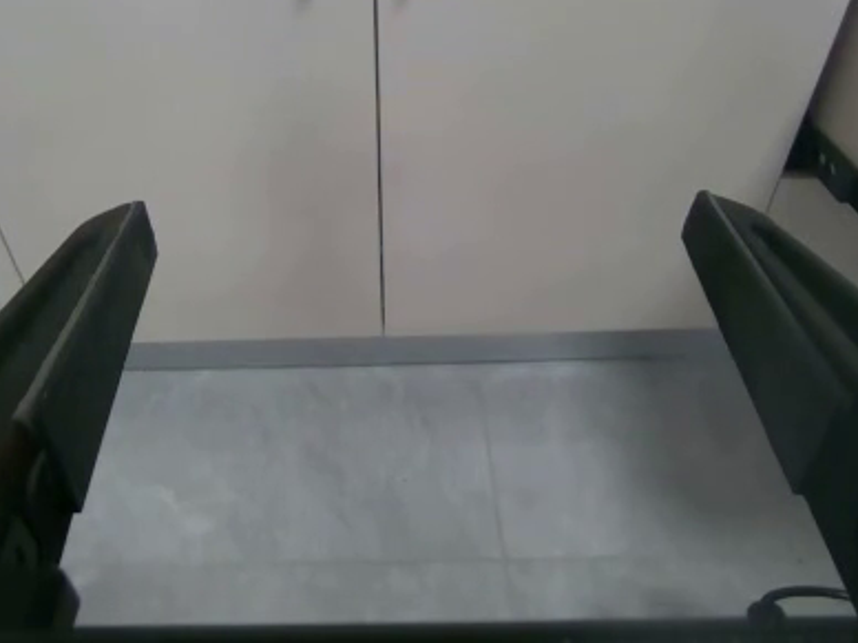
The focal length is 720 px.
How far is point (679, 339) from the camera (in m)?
0.95
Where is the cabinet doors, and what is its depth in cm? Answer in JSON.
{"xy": [593, 69], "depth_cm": 63.4}
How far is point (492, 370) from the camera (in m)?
0.96
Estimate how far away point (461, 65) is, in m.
0.63
